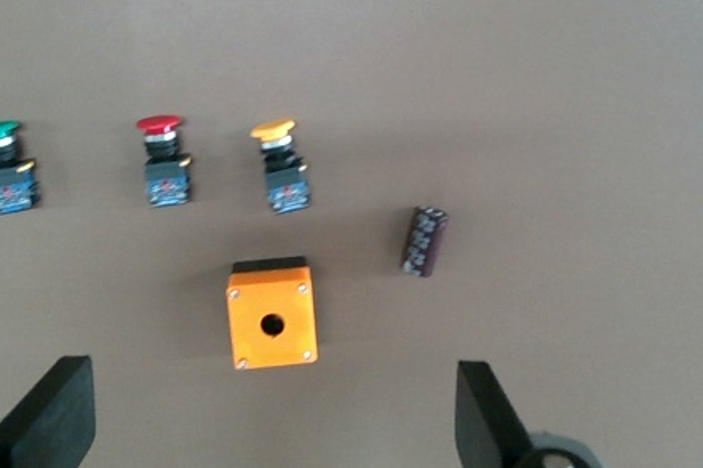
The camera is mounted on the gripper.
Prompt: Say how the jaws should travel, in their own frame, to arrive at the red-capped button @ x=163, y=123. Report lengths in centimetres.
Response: 12.3 centimetres left, 4.0 centimetres up and 38.3 centimetres forward.

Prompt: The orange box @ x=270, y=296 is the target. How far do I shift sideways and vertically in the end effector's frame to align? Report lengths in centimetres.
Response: 3.0 centimetres left and 10.8 centimetres down.

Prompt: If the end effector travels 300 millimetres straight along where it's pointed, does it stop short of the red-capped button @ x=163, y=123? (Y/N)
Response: Y.

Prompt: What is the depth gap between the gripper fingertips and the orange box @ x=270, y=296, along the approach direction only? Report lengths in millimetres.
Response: 360 millimetres.

